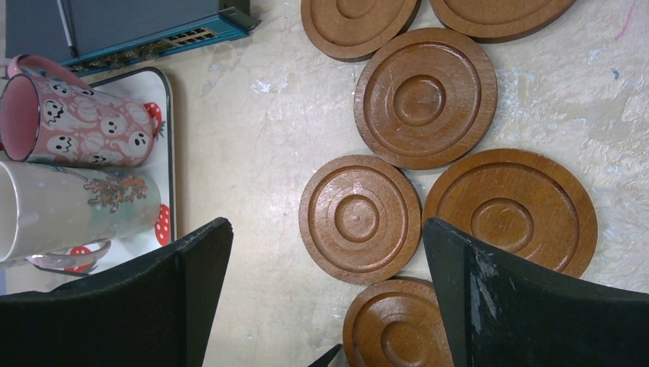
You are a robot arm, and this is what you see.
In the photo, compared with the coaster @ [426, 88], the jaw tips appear lower.
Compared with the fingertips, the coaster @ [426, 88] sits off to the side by 7.6 cm to the right.
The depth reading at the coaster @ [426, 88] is 25.9 cm.
